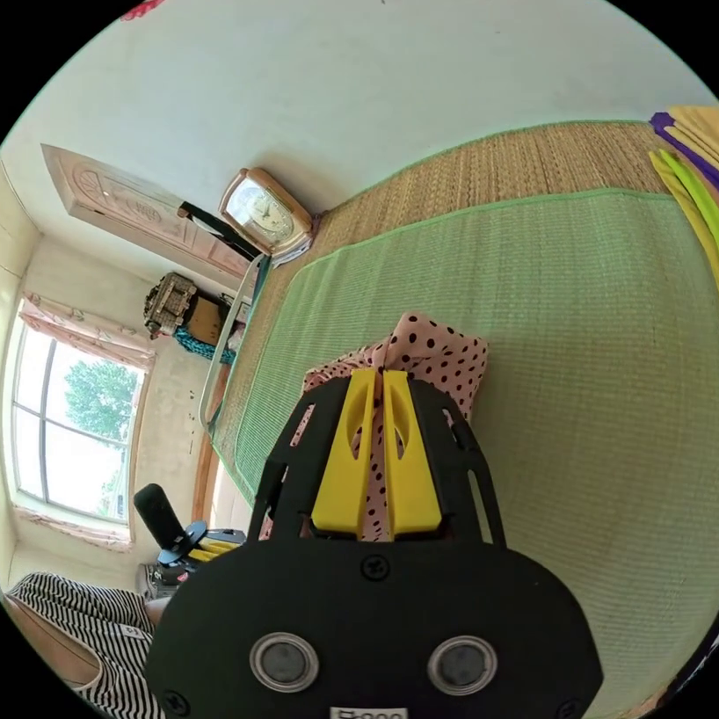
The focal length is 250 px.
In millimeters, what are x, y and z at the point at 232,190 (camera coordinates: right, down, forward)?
(-464, -612, 712)

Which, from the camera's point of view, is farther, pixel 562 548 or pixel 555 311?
pixel 555 311

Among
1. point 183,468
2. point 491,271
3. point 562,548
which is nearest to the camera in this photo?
point 562,548

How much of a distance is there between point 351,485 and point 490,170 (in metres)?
0.569

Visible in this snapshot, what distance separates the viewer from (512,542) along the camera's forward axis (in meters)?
0.183

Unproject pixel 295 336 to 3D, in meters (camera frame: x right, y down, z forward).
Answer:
(-0.179, -0.066, 0.678)

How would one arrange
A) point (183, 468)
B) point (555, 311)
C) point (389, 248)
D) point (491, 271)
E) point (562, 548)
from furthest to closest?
point (183, 468) > point (389, 248) > point (491, 271) > point (555, 311) > point (562, 548)

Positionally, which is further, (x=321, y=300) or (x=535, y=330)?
(x=321, y=300)

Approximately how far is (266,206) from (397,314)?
72.5 cm

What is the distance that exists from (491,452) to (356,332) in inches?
13.09

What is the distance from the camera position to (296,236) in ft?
2.839

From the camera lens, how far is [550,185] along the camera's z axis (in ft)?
0.880

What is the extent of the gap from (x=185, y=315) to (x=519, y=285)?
2.503 meters

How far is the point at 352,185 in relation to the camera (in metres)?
0.678

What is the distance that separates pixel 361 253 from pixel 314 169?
376mm

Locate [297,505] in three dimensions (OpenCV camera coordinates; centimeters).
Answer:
(-1.8, 4.0, 6.0)

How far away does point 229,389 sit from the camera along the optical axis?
967 mm

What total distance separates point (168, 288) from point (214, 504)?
7.844 ft

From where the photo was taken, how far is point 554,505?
0.173m

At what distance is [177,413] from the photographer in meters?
2.461

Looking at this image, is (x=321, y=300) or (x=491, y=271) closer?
(x=491, y=271)

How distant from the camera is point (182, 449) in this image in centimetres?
251.8

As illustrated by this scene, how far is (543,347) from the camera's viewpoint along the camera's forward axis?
238 mm
